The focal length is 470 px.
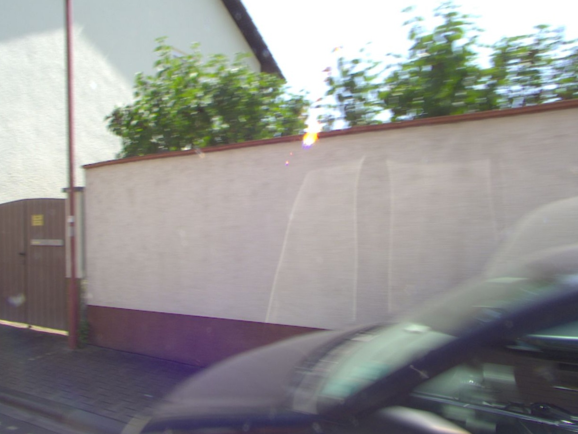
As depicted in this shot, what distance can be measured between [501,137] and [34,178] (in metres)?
7.19

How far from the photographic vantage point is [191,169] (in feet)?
16.3

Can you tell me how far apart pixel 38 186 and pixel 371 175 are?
6.22 meters

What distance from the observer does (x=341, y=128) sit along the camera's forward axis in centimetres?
442

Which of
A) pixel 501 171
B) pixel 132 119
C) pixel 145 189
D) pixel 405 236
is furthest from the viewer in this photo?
pixel 132 119

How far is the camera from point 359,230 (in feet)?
13.7

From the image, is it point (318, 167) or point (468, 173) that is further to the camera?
point (318, 167)

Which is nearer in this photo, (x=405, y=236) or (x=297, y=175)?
(x=405, y=236)

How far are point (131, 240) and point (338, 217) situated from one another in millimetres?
2551

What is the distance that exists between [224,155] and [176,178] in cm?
64

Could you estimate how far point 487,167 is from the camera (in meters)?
3.74

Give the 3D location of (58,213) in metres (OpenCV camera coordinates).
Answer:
(-3.17, -0.05, 6.16)

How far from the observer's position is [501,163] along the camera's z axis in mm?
3669

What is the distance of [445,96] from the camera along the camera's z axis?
3.93 metres

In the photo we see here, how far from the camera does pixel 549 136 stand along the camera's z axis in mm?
3569

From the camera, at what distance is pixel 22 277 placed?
21.5 feet

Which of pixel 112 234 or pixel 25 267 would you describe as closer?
pixel 112 234

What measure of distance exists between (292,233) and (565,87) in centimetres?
259

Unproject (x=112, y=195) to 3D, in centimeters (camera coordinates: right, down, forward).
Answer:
(-212, -26, 546)

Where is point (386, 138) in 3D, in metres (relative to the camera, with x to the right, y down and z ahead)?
(0.82, -0.64, 4.07)

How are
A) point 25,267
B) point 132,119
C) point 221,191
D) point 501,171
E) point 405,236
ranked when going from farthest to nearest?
point 25,267 > point 132,119 > point 221,191 > point 405,236 > point 501,171

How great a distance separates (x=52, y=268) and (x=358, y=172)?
454cm

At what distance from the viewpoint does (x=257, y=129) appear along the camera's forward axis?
493cm
